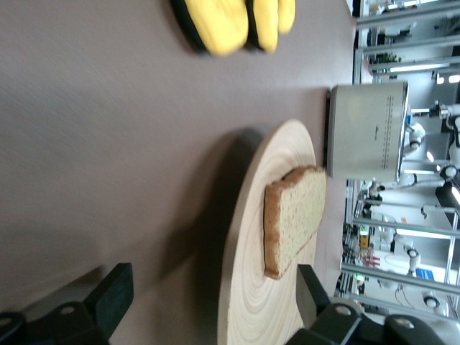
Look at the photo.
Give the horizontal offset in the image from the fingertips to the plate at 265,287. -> right: 4.4 centimetres
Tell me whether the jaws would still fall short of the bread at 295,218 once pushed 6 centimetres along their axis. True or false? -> true
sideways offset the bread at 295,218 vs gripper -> right: 7.7 centimetres
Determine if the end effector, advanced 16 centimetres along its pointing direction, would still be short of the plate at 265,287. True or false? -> false
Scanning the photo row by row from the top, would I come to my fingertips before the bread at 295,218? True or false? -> false
